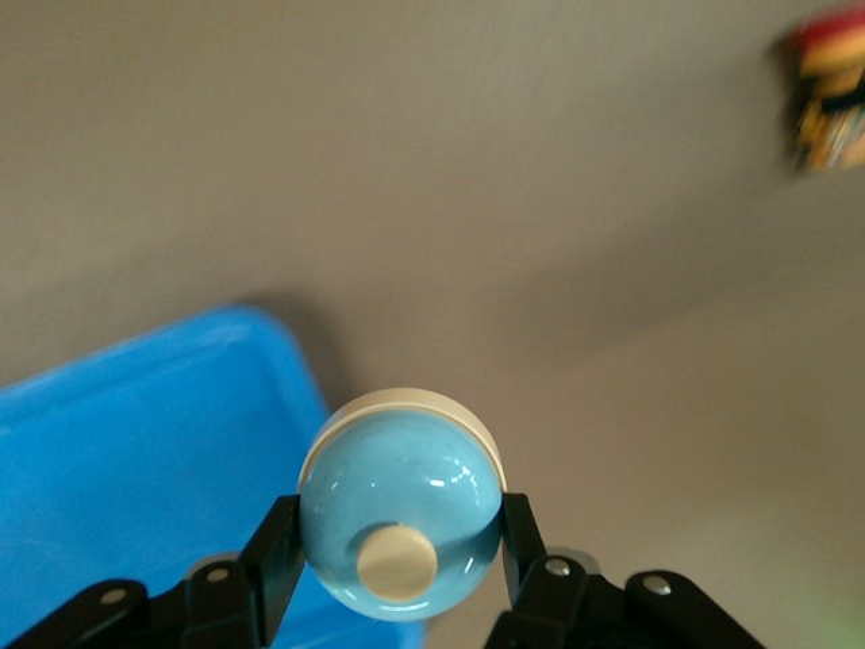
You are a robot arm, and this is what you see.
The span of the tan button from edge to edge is 0.020 m.
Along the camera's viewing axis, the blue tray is 0.309 m out.
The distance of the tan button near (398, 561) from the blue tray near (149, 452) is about 0.242 m.
